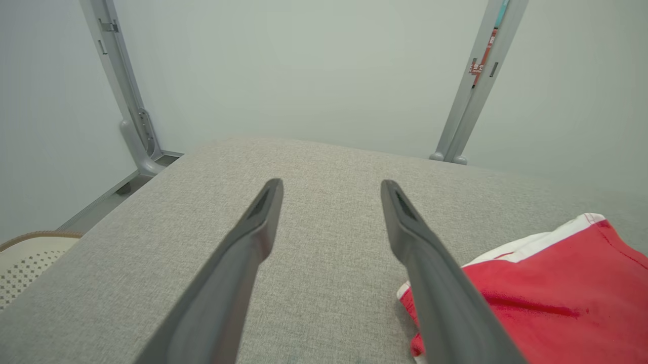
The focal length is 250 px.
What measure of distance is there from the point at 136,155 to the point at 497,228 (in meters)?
0.954

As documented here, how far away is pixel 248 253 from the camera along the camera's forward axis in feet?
0.239

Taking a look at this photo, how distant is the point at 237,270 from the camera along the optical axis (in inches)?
2.65

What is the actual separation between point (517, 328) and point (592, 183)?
0.813 m

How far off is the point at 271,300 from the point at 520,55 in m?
0.721

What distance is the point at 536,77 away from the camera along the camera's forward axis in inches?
22.60

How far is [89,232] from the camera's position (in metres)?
0.280

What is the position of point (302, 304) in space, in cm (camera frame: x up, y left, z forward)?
(-11.0, 1.8, 20.7)

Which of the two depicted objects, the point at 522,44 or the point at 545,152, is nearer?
the point at 522,44

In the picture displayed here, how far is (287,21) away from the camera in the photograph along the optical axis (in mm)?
611

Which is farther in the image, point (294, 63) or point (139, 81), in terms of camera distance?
point (139, 81)

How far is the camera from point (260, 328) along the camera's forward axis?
0.192 metres

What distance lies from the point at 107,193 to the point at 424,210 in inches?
33.97

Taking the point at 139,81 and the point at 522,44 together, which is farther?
the point at 139,81

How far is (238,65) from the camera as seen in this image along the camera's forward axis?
698 mm

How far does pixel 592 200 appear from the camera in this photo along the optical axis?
1.189ft

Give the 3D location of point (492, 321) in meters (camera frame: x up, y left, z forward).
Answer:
(-0.035, -0.040, 0.056)

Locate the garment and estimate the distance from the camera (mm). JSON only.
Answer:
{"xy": [546, 288], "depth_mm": 191}
